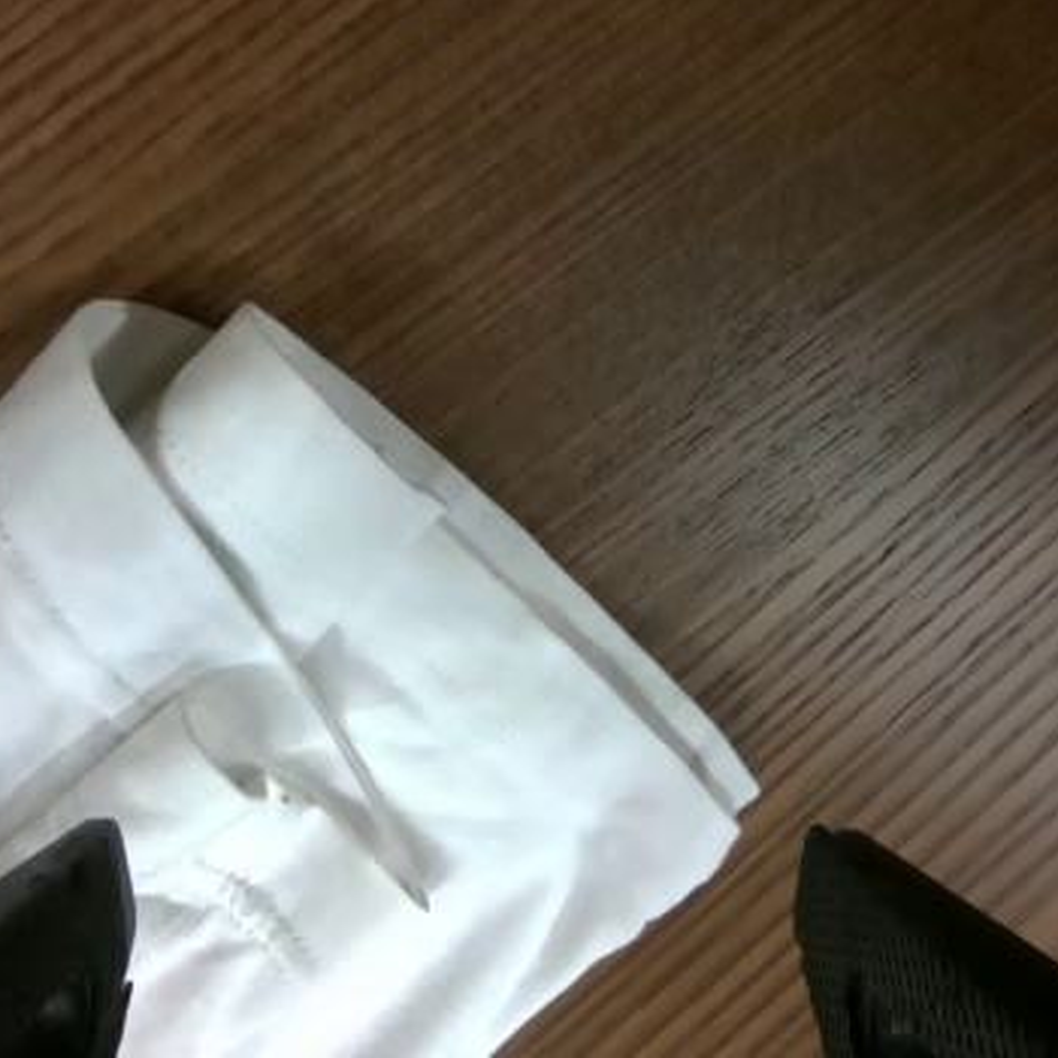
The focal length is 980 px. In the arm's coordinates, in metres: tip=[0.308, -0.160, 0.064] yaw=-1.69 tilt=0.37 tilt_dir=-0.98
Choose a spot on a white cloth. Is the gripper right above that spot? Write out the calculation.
White cloth: at (204, 630)
Where the gripper would land: (364, 639)
Offset right in the image ≈ -0.026 m
Offset up in the image ≈ 0.004 m
Image right, in the arm's axes = (cos(yaw), sin(yaw)) = (cos(-1.69), sin(-1.69)) = (-0.119, -0.993)
Image up, in the arm's axes = (-sin(yaw), cos(yaw)) = (0.993, -0.119)
Move = offset right · image right + offset up · image up = -0.026 · (-0.119, -0.993) + 0.004 · (0.993, -0.119) = (0.007, 0.025) m
Target = tip + move = (0.308, -0.160) + (0.007, 0.025) = (0.315, -0.135) m
Length of the move = √(0.007² + 0.025²) = 0.026 m
Lined up (within 0.02 m)? 0.026 ≥ 0.02, so no
